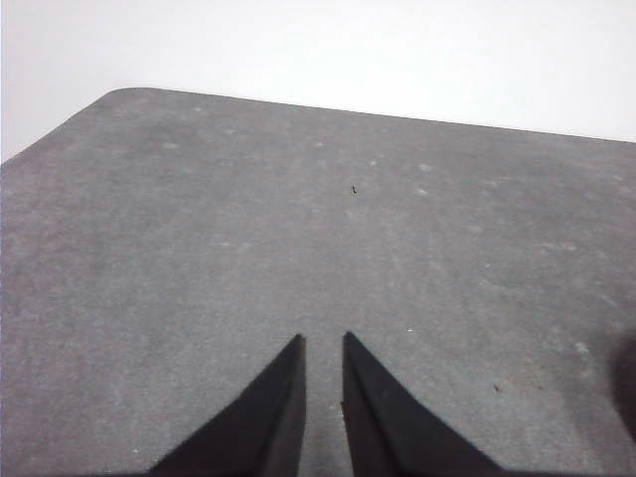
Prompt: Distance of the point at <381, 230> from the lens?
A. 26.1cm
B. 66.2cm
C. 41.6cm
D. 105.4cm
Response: C

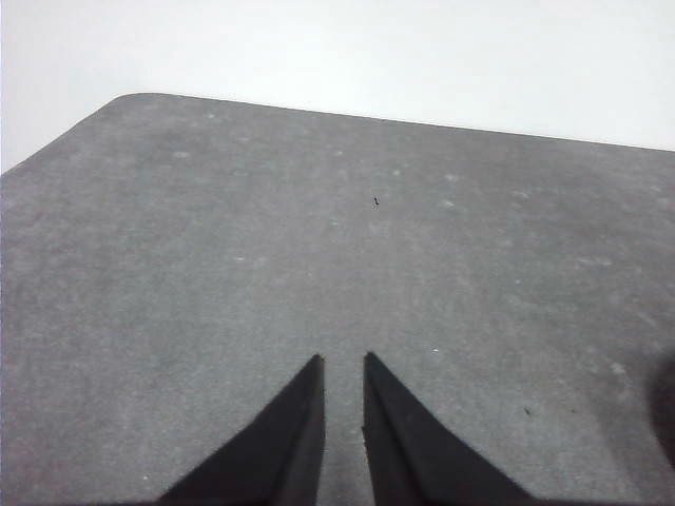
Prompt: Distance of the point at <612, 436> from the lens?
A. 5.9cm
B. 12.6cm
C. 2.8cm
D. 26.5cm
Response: D

